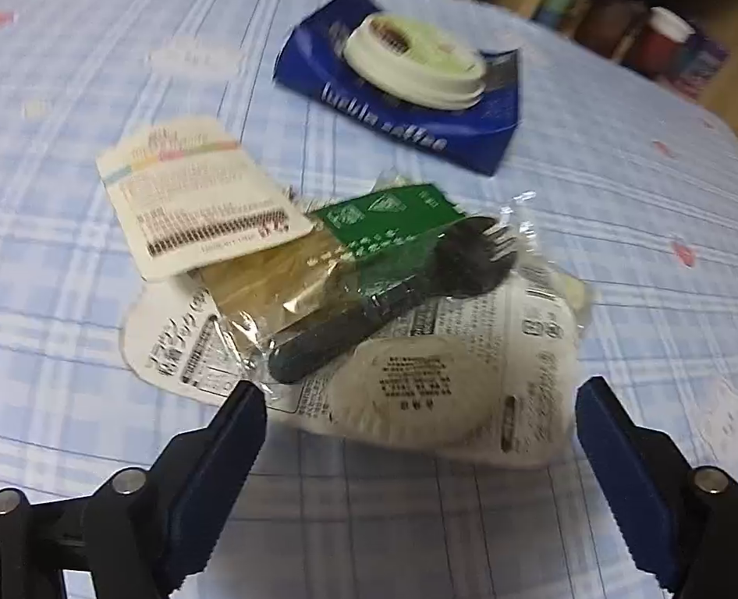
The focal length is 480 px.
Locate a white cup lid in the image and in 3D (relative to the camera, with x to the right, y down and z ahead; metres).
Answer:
[413, 47], at (0.023, -0.146, 0.252)

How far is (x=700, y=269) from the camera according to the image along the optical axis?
0.30m

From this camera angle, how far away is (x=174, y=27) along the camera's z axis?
11.15 inches

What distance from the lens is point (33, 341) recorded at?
6.09 inches

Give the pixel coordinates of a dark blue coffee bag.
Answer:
[413,119]

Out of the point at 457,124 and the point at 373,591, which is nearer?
the point at 373,591

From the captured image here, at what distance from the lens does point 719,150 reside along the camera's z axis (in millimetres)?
475

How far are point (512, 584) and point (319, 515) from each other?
0.258ft

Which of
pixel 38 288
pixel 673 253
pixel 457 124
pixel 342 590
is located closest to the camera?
pixel 342 590

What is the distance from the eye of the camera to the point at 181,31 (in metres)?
0.28

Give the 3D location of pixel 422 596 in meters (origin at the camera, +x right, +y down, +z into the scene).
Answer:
(0.016, 0.107, 0.148)

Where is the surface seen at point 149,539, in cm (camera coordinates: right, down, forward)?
(-3.7, 4.0, 6.7)

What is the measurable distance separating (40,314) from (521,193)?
0.27m

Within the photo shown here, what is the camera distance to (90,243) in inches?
7.23

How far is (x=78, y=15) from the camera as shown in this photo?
266 millimetres

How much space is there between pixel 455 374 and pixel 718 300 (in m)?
0.27

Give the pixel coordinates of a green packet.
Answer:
(389,221)

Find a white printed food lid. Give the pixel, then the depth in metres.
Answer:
(421, 384), 0.146 metres

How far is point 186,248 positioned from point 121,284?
4.2 centimetres

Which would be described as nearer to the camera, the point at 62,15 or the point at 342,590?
the point at 342,590

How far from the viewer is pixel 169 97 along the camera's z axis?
0.800 ft
